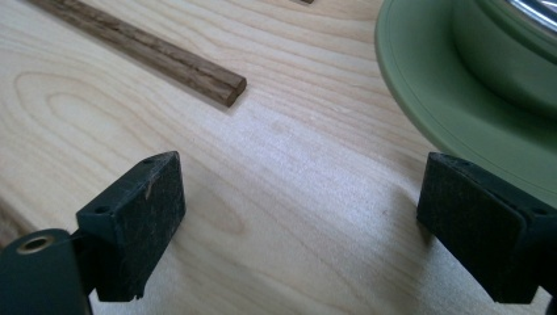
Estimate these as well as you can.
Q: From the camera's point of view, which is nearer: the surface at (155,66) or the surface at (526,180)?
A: the surface at (526,180)
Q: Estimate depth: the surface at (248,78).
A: 12.8 centimetres
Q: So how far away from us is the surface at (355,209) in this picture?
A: 10.1 centimetres
